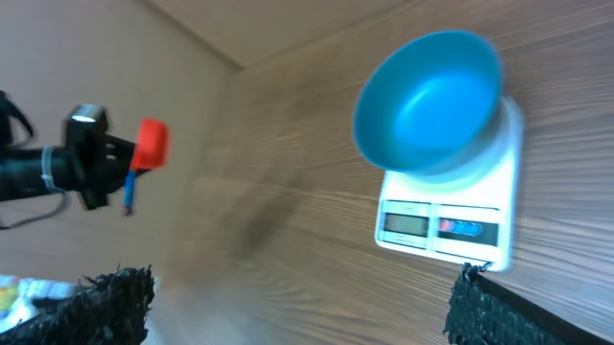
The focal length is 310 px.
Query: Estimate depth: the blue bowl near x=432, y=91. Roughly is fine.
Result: 15 inches
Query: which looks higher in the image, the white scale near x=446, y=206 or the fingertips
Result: the white scale near x=446, y=206
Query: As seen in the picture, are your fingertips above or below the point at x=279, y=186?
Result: below
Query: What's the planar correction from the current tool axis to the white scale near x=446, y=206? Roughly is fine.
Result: right 6 inches, down 4 inches
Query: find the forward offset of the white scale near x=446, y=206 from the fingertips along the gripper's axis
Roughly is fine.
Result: 9 inches
